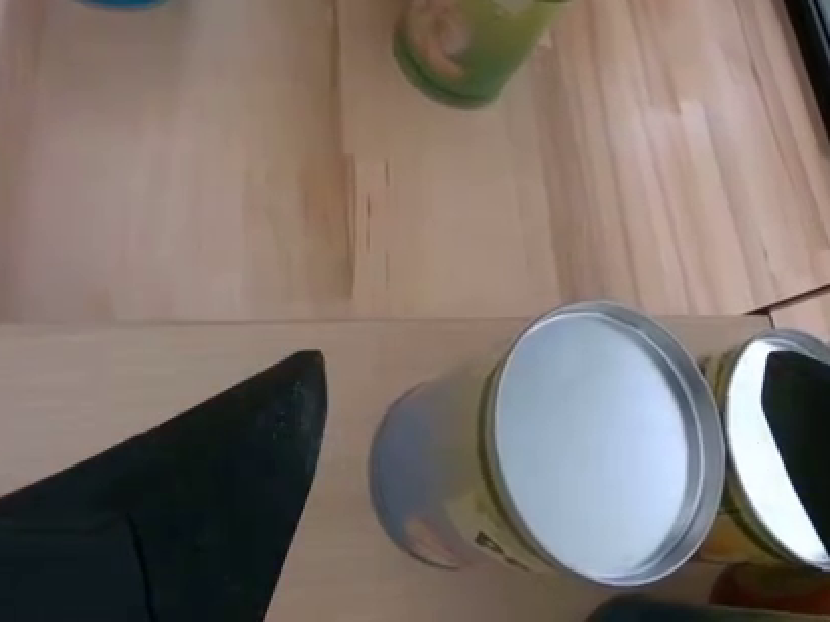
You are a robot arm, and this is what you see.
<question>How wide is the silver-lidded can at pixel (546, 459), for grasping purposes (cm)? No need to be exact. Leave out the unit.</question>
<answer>6</answer>
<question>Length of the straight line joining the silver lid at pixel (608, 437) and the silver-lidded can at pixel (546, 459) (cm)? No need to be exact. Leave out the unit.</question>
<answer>2</answer>
